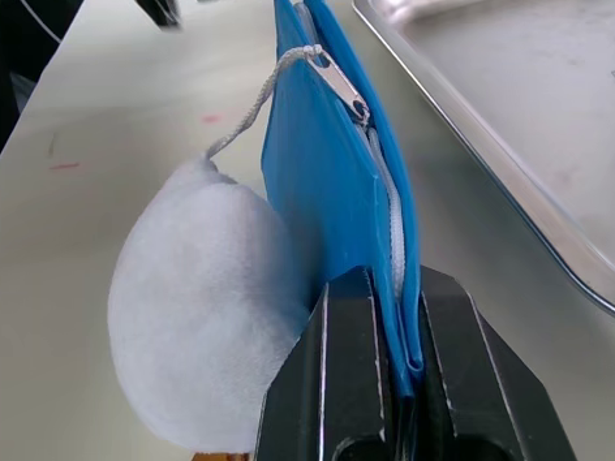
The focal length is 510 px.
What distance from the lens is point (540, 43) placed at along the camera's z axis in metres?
0.292

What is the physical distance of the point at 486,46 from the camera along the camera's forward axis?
0.296 metres

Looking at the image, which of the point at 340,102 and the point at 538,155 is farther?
the point at 538,155

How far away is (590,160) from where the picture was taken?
21.2cm

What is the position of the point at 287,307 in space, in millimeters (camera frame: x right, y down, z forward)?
(-4, 17, 113)

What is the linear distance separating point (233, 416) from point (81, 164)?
232mm

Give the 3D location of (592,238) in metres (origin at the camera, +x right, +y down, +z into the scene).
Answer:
(0.103, 0.003, 0.179)

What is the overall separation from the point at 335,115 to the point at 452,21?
0.261 meters

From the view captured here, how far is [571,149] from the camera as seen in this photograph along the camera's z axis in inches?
8.63

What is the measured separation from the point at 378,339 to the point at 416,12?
31.3cm

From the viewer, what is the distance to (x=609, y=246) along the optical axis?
0.175m

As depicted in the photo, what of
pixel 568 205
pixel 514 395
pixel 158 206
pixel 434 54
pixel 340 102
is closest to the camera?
pixel 514 395

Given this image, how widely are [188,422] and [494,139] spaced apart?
0.518 ft

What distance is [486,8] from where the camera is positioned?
1.086ft

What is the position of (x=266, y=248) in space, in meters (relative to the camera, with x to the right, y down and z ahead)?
(-0.009, 0.004, 0.119)

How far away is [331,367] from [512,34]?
0.984 feet

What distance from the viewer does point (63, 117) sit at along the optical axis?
33.5 cm

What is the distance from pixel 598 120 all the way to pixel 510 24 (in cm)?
11.0

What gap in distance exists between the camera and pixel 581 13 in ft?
1.015

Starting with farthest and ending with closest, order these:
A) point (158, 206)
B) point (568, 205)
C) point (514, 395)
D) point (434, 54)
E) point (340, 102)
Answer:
1. point (434, 54)
2. point (568, 205)
3. point (158, 206)
4. point (340, 102)
5. point (514, 395)

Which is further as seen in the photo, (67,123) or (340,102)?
(67,123)

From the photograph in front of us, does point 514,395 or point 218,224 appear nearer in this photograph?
point 514,395

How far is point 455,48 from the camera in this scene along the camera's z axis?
29.7 centimetres
